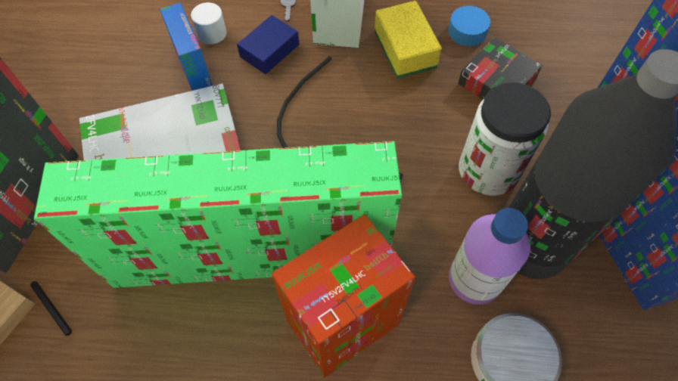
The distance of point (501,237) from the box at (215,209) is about 25.2 centimetres.
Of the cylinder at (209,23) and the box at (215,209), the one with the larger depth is the cylinder.
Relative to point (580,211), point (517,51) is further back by 26.6 centimetres.
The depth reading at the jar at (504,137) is 57.8 centimetres.
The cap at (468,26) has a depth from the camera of 78.2 centimetres.
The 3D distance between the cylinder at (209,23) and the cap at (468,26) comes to 35.8 centimetres.
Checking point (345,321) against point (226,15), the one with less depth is point (345,321).
